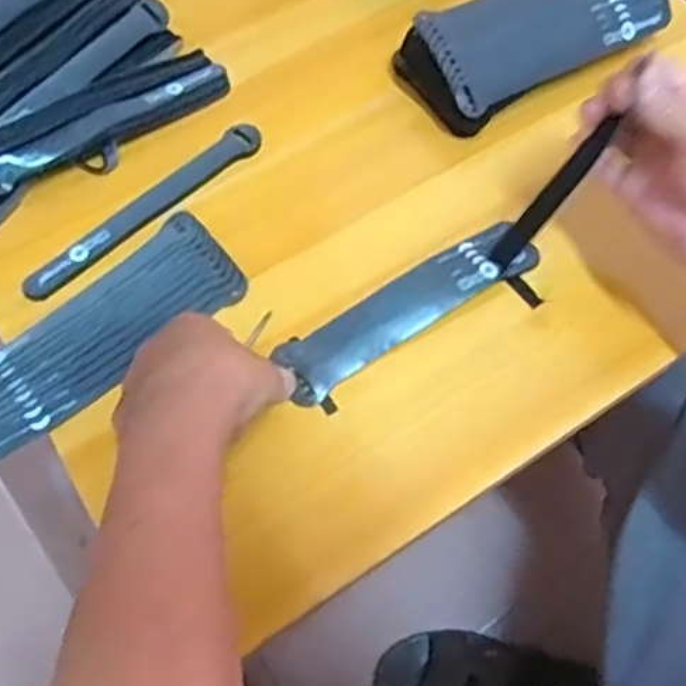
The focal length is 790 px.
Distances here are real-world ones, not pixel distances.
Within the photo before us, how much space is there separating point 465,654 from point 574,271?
514mm

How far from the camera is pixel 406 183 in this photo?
635 mm

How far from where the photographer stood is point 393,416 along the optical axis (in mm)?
516

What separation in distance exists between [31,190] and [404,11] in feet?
1.093

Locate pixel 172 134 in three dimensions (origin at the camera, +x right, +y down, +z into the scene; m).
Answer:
(-0.129, -0.163, 0.636)

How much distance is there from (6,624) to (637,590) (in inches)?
38.88

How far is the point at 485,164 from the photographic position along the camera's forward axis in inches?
23.67

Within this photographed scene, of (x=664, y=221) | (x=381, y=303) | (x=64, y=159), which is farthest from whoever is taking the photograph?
(x=64, y=159)

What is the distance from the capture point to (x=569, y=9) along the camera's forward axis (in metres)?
0.594

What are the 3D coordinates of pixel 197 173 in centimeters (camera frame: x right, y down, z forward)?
(-10.4, -12.5, 60.0)

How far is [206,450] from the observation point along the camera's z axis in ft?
1.277

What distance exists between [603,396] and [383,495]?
0.157 metres

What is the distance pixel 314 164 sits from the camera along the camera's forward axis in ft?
2.099

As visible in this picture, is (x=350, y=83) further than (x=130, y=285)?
Yes

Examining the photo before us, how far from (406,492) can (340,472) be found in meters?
0.043

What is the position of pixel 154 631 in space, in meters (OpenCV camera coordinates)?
(-0.070, 0.109, 0.309)

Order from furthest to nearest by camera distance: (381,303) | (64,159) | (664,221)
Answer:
(64,159)
(381,303)
(664,221)

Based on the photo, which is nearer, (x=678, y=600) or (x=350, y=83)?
(x=678, y=600)

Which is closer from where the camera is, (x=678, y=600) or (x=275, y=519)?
(x=275, y=519)

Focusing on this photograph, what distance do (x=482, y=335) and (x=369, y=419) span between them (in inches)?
3.71

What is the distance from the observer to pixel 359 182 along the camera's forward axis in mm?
637

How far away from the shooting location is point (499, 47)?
1.898 ft

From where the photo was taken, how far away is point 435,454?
50.6 cm
